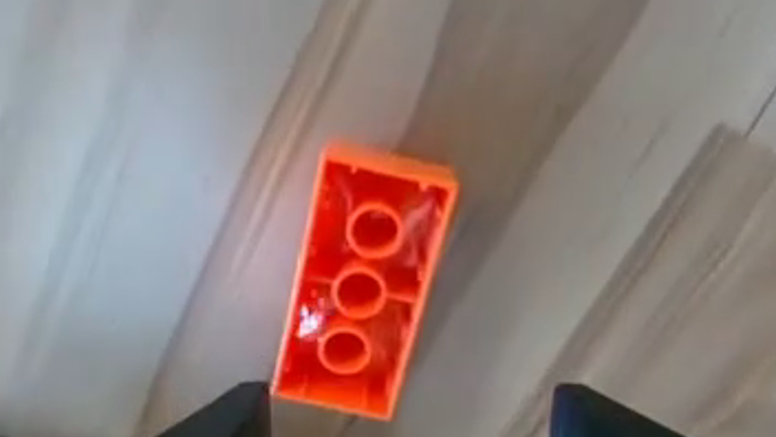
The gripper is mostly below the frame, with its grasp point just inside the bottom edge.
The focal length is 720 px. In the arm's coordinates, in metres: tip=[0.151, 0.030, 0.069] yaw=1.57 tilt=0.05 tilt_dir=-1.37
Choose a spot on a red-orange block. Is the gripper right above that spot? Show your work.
Red-orange block: at (364, 285)
Going straight down, the gripper lands at: (414, 277)
Error right in the picture ~ -0.012 m
Error up in the picture ~ -0.003 m
Picture right, in the arm's axes = (cos(yaw), sin(yaw)) = (cos(1.57), sin(1.57)) = (0.001, 1.000)
Picture up, in the arm's axes = (-sin(yaw), cos(yaw)) = (-1.000, 0.001)
Move = error right * picture right + error up * picture up = -0.012 * (0.001, 1.000) + (-0.003) * (-1.000, 0.001) = (0.003, -0.012) m
Target = tip + move = (0.151, 0.030) + (0.003, -0.012) = (0.154, 0.018) m
Length of the move = sqrt(0.003**2 + (-0.012)**2) = 0.012 m
Lined up (within 0.02 m)? 0.012 < 0.02, so yes
